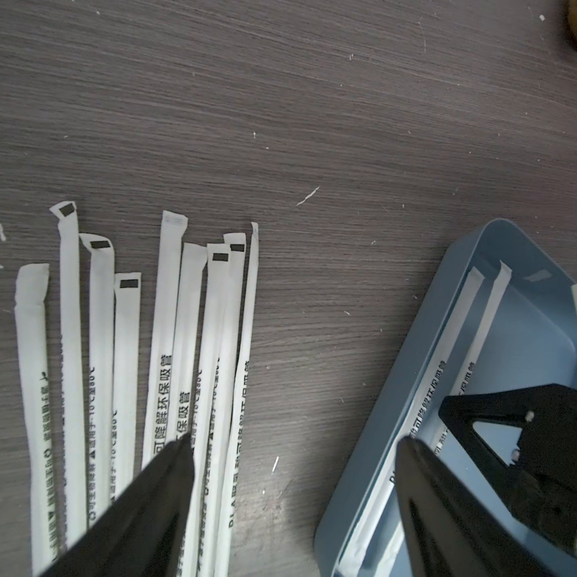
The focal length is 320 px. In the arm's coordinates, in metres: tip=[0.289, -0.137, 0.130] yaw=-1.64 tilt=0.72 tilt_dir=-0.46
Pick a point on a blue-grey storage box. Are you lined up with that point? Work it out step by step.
Blue-grey storage box: pixel (537, 349)
Going straight down, the gripper lands at: (229, 401)
Gap right in the image ≈ 0.266 m
Gap up in the image ≈ 0.027 m
Image right, in the arm's axes = (cos(yaw), sin(yaw)) = (cos(-1.64), sin(-1.64)) = (-0.069, -0.998)
Image up, in the arm's axes = (-sin(yaw), cos(yaw)) = (0.998, -0.069)
Move = gap right × image right + gap up × image up = 0.266 × (-0.069, -0.998) + 0.027 × (0.998, -0.069) = (0.009, -0.267) m
New position = tip + move = (0.289, -0.137) + (0.009, -0.267) = (0.298, -0.404) m
Length of the move = √(0.009² + (-0.267)²) = 0.267 m
Lined up (within 0.02 m)? 0.267 ≥ 0.02, so no
